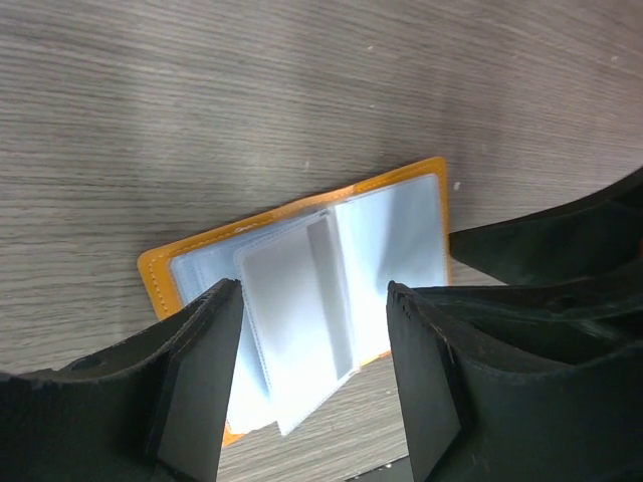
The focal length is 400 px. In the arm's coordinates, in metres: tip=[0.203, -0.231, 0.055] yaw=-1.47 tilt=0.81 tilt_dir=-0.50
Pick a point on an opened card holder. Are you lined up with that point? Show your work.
Opened card holder: pixel (301, 292)
Where the gripper would land if lowered vertically: (281, 271)
Error right in the image ≈ 0.010 m
Error up in the image ≈ -0.012 m
Image right, in the arm's axes = (cos(yaw), sin(yaw)) = (cos(-1.47), sin(-1.47)) = (0.101, -0.995)
Image up, in the arm's axes = (-sin(yaw), cos(yaw)) = (0.995, 0.101)
Move = error right · image right + error up · image up = 0.010 · (0.101, -0.995) + (-0.012) · (0.995, 0.101) = (-0.011, -0.011) m
Target = tip + move = (0.203, -0.231) + (-0.011, -0.011) = (0.192, -0.242) m
Length of the move = √((-0.011)² + (-0.011)²) = 0.016 m
Lined up (within 0.02 m)? 0.016 < 0.02, so yes
